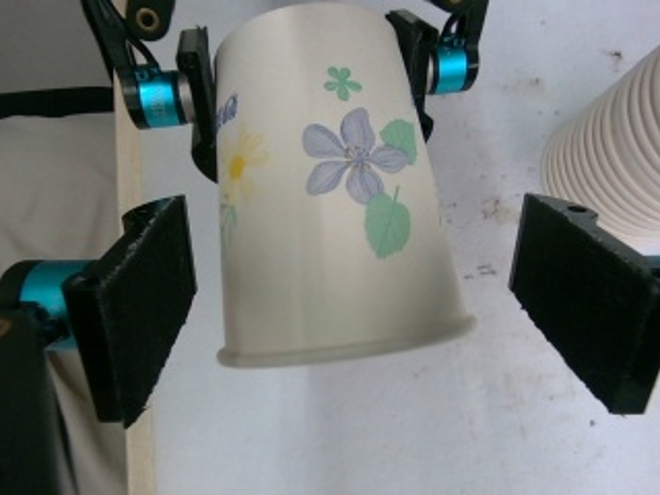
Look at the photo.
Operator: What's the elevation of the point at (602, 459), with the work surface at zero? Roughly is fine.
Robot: 0cm
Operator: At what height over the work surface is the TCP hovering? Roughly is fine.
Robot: 10cm
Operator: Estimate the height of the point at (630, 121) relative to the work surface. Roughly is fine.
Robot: 6cm
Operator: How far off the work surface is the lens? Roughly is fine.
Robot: 21cm
